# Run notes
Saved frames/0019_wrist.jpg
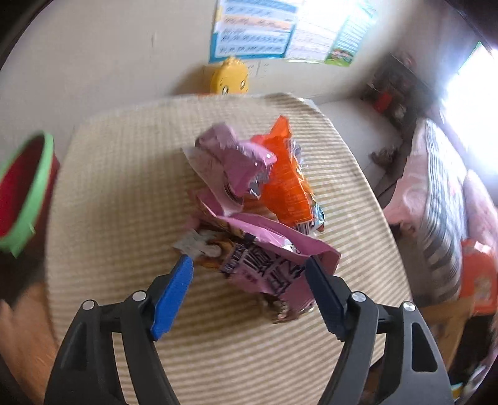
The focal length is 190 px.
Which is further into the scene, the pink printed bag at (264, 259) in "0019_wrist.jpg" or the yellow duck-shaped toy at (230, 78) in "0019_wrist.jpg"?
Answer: the yellow duck-shaped toy
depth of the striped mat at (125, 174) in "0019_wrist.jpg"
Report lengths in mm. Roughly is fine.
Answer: about 213 mm
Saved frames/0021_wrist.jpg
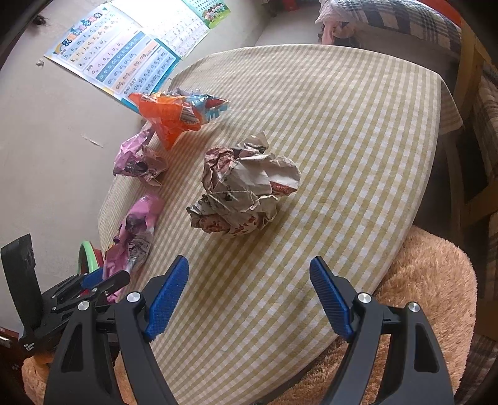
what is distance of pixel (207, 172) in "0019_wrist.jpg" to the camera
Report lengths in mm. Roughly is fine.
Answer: about 183 mm
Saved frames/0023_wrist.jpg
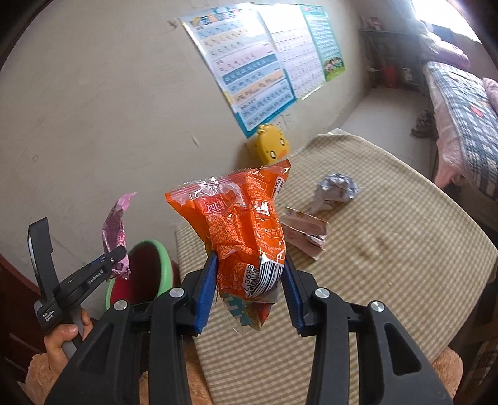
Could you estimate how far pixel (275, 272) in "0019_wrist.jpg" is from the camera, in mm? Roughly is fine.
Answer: about 130 mm
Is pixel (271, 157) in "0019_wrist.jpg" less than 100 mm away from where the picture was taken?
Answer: no
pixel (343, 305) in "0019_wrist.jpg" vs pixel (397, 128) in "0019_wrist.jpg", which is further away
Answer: pixel (397, 128) in "0019_wrist.jpg"
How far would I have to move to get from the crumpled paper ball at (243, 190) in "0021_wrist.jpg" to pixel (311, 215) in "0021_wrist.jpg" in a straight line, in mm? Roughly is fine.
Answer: about 56 mm
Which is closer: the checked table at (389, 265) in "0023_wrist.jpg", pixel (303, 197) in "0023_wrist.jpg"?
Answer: the checked table at (389, 265) in "0023_wrist.jpg"
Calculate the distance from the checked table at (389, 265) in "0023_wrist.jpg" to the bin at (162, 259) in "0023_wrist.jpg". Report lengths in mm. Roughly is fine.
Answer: about 421 mm
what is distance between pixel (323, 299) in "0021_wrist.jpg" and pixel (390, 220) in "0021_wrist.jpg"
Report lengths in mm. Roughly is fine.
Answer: about 73 mm
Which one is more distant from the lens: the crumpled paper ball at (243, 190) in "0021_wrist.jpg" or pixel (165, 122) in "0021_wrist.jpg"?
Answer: pixel (165, 122) in "0021_wrist.jpg"
